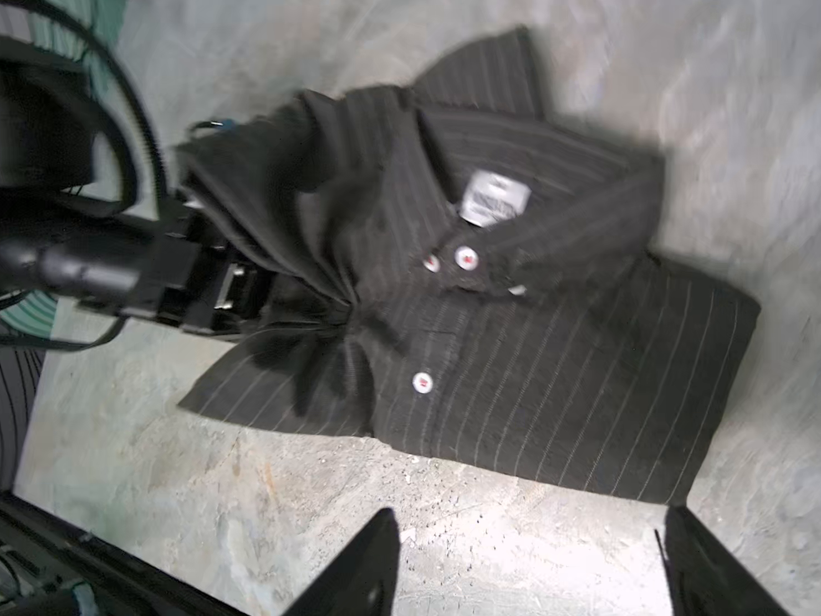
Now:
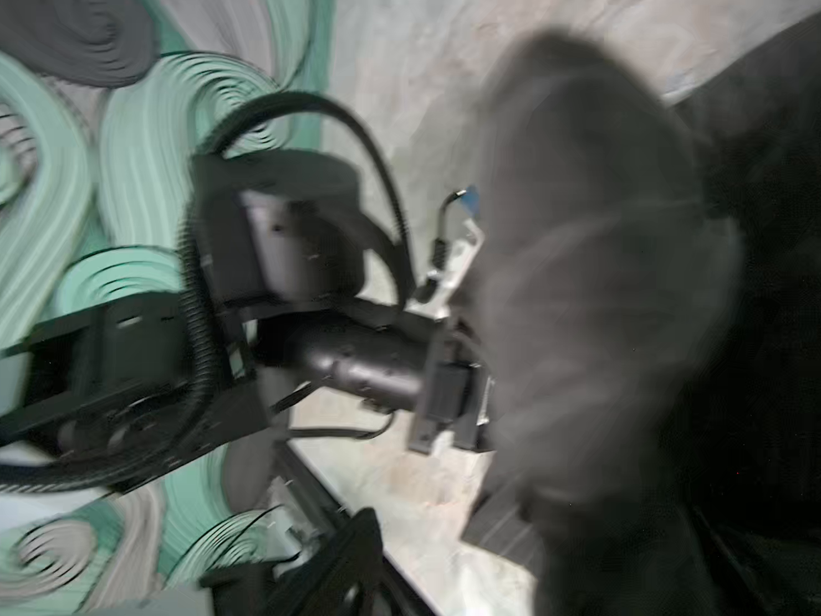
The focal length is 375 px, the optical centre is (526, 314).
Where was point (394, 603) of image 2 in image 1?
[149, 610]
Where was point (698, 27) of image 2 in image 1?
[401, 56]
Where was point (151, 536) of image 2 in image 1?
out of view
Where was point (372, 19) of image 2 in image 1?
[163, 34]
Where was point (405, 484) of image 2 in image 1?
[171, 471]
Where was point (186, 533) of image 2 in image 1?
out of view
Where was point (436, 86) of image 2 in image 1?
[223, 92]
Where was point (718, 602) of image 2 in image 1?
on the gripper
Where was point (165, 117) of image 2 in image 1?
out of view
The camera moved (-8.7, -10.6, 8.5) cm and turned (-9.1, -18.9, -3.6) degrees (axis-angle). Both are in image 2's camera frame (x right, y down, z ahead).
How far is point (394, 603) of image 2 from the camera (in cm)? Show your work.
Same point in image 1: (149, 610)
Lens distortion: small, but non-square pixels can throw off triangulation
Estimated depth ≈ 37.3 cm
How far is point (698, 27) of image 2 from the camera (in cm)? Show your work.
Same point in image 1: (401, 56)
Lens distortion: small, but non-square pixels can throw off triangulation
Estimated depth ≈ 21.2 cm
